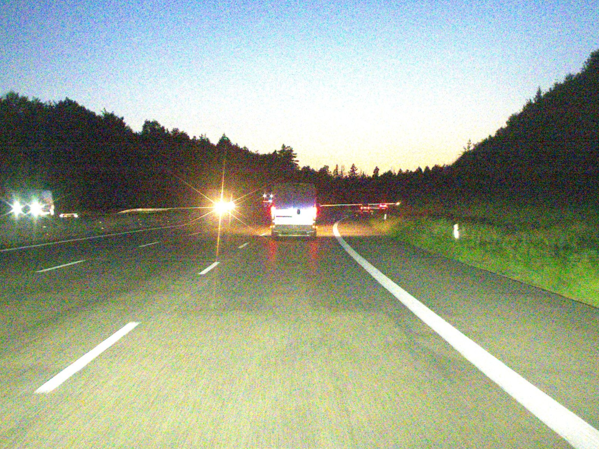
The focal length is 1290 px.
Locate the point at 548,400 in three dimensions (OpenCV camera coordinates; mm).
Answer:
(2011, 1414, 10436)

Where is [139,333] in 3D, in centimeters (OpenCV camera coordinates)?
(-193, 130, 1551)

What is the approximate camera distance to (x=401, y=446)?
8.37 m

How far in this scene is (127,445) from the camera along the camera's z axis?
831 cm

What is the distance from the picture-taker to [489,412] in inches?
386

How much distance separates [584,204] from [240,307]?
25672 mm

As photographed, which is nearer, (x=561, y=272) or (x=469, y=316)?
(x=469, y=316)

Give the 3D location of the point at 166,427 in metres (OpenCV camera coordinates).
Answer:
(-0.93, 1.41, 9.03)

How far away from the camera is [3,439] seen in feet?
28.0

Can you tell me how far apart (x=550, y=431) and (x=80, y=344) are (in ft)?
22.0

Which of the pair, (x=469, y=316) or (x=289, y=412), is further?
(x=469, y=316)

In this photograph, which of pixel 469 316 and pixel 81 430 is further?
pixel 469 316

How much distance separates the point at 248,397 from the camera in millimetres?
10367

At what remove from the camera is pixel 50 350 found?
13.6 meters

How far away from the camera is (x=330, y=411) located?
31.9ft

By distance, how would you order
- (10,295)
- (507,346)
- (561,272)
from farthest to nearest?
(561,272) → (10,295) → (507,346)

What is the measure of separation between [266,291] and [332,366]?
10787mm

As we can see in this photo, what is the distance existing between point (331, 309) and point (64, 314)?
13.1 ft

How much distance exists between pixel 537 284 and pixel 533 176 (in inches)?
1622

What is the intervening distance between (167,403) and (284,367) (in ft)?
8.48

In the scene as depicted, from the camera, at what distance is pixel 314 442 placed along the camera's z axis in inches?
334

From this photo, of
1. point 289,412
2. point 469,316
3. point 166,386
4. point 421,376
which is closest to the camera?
point 289,412

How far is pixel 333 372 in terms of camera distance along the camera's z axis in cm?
1204
